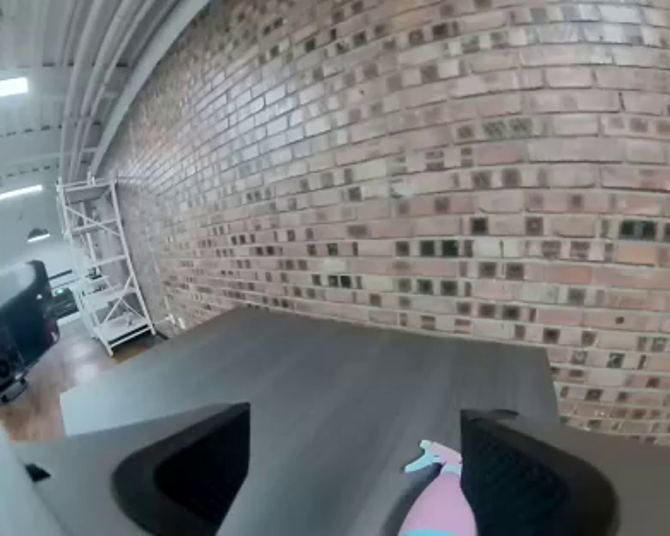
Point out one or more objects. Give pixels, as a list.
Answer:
- metal shelving rack (98, 271)
- bottle (436, 523)

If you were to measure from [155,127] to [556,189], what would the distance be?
7.456ft

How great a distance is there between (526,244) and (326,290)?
2.307 feet

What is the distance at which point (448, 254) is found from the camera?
696 millimetres

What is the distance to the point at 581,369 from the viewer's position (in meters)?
0.527

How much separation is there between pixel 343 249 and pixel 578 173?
0.728 metres

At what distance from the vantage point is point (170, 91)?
4.355 feet

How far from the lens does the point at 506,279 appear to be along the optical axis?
0.617 m

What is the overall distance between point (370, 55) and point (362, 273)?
2.294 ft

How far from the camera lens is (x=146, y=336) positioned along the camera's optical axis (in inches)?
107.40

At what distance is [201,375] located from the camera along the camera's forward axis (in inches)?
25.78

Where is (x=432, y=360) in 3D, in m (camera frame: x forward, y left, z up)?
(0.585, -0.241, -0.229)

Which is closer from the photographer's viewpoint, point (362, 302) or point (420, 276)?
point (420, 276)

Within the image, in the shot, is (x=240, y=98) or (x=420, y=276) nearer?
(x=420, y=276)

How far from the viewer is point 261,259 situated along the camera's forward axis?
118.4 centimetres

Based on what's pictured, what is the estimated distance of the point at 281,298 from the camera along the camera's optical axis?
117.7 centimetres

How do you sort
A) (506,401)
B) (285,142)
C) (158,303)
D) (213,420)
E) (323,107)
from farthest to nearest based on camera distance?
(158,303) → (285,142) → (323,107) → (506,401) → (213,420)

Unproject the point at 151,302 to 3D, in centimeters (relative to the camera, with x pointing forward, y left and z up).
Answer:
(254.8, 205.8, -36.0)
